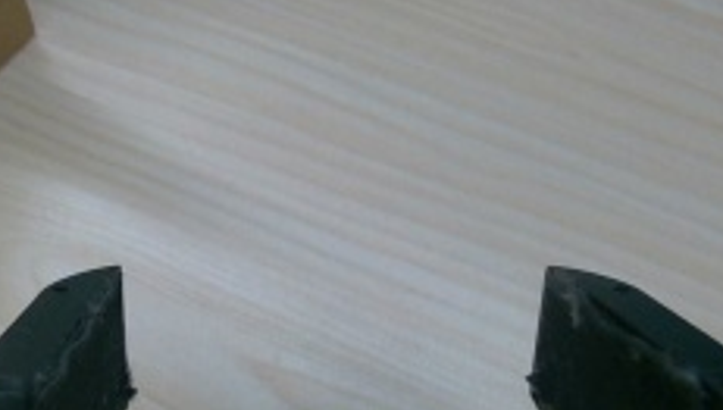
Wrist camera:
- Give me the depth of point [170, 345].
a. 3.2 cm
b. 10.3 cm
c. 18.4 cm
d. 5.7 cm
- c
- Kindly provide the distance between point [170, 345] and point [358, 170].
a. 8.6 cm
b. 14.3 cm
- a
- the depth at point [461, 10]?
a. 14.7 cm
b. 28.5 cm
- b
